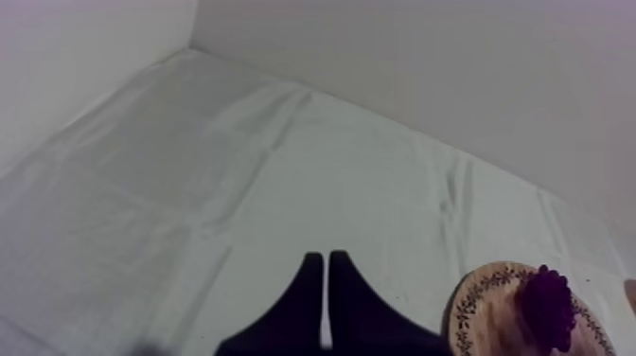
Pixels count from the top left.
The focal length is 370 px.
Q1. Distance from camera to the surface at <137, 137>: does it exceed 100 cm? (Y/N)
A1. N.

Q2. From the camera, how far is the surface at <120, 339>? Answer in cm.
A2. Approximately 24.3 cm.

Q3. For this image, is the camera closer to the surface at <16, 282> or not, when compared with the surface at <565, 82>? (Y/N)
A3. Y.

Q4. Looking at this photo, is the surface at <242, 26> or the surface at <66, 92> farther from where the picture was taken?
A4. The surface at <242, 26>.

